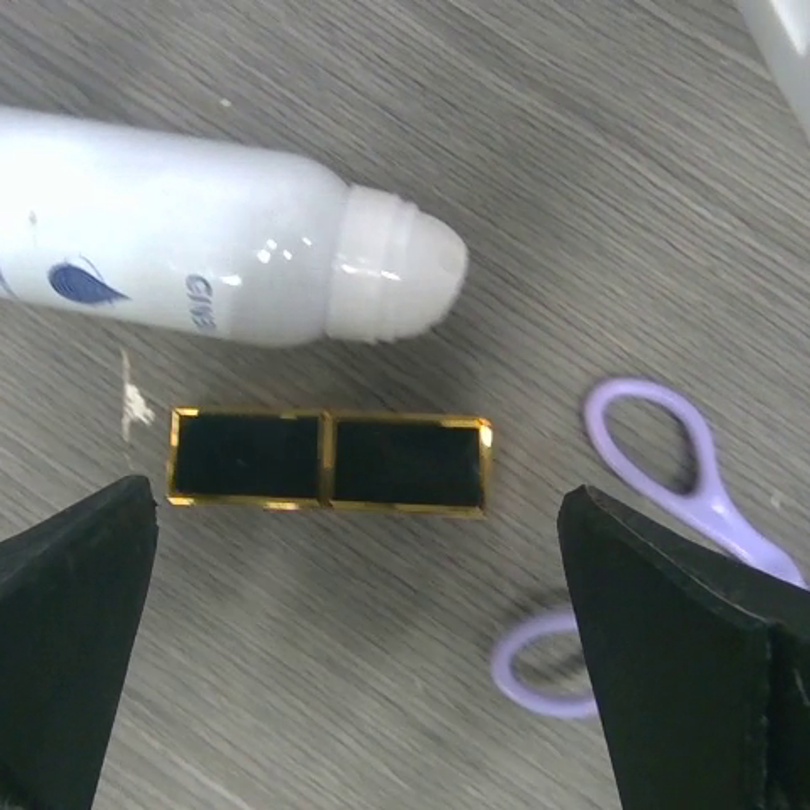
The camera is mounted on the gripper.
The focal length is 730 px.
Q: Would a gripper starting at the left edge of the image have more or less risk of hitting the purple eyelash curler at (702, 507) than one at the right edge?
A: less
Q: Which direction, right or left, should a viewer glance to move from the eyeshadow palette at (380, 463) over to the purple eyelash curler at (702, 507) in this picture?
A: right
